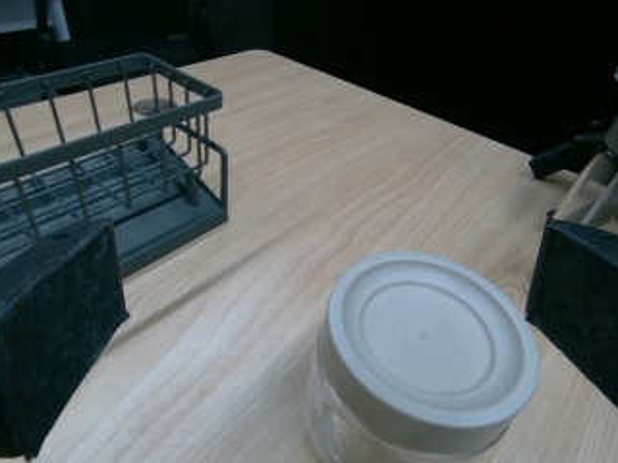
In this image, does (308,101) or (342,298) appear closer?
(342,298)

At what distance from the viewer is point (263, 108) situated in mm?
486

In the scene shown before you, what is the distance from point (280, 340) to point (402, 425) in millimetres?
123

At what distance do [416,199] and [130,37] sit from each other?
3.783ft

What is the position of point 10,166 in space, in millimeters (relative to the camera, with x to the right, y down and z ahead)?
(-135, -29, 181)

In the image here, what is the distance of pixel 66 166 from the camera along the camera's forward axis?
0.29 m

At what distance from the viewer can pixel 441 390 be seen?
5.70 inches

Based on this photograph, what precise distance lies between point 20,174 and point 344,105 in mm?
402

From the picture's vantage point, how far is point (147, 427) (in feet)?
0.66

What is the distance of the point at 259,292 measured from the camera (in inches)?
10.81

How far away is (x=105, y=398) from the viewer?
20.8 cm

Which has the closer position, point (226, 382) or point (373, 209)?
point (226, 382)

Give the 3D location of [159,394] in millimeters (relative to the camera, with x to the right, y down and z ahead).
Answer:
(-78, 85, 213)

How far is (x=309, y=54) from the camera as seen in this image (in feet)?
4.29

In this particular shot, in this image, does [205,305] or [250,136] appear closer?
[205,305]

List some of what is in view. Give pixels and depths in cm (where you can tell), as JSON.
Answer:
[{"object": "white lid", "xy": [429, 338], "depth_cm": 16.2}, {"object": "glass jar", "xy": [418, 371]}]

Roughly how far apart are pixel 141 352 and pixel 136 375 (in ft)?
0.05

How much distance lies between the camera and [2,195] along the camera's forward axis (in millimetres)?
263
